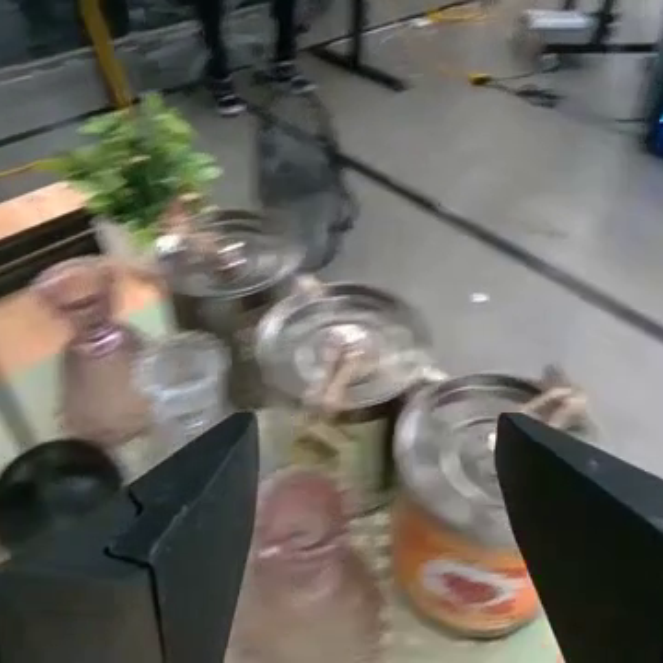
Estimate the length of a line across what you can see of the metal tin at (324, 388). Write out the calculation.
Real size ≈ 5.9 cm
Opposite edges: (262, 370), (400, 411)
Size in pixels = √((400 − 262)² + (411 − 370)²) = 144 px
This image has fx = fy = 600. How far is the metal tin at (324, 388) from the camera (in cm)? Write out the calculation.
Distance from the camera = focal length × real size ÷ size in pixels = 600 × 5.9 ÷ 144 = 24.6 cm
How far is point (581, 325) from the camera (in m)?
1.832
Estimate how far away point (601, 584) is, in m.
0.074
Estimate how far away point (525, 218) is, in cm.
224.0
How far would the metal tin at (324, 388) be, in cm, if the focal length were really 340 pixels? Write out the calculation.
Distance from the camera = focal length × real size ÷ size in pixels = 340 × 5.9 ÷ 144 = 13.9 cm
